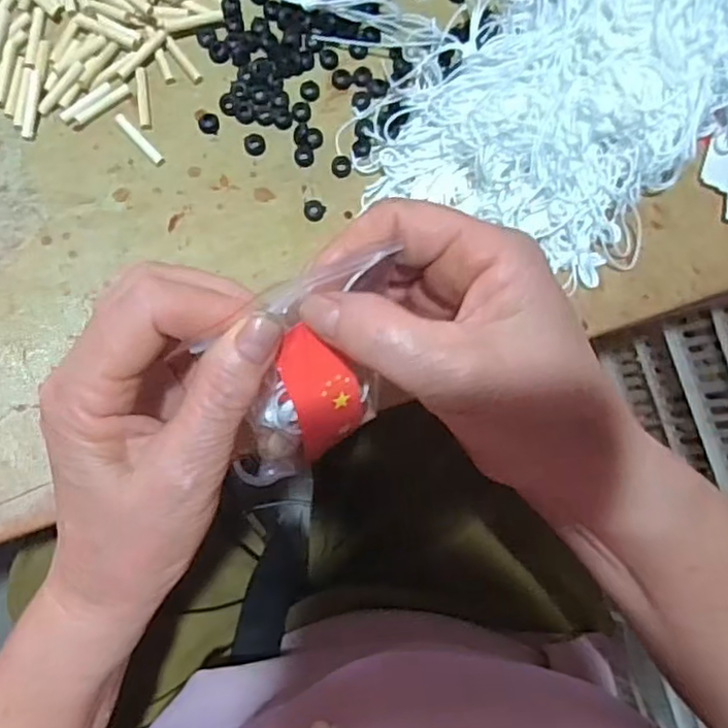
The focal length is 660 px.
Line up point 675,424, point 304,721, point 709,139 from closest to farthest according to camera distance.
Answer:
point 304,721 → point 709,139 → point 675,424

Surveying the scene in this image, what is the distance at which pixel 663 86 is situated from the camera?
341 mm

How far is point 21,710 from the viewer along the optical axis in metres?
0.22

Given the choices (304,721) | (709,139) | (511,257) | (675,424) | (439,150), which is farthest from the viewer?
(675,424)

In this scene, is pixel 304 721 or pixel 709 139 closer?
pixel 304 721

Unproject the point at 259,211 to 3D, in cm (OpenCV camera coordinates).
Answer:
(-5.3, -7.5, 32.2)

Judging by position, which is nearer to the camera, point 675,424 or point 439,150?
point 439,150

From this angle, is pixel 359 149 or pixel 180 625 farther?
pixel 180 625

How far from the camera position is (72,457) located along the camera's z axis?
199mm

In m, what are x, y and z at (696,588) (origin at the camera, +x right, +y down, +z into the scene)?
(0.118, 0.082, 0.257)

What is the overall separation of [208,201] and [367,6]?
0.434 feet

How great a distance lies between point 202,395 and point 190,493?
0.105ft

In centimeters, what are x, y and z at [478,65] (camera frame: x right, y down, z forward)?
(5.2, -14.2, 32.6)

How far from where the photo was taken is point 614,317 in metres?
0.35

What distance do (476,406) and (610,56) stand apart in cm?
22.7

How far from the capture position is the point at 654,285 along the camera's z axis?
1.180ft

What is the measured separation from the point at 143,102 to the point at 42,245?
8.7 cm

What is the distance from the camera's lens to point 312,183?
33.0 cm

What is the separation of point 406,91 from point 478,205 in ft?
0.23

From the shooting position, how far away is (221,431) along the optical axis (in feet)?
0.67

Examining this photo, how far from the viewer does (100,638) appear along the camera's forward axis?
21.5cm

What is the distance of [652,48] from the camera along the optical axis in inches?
13.40

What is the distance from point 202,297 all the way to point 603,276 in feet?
0.75
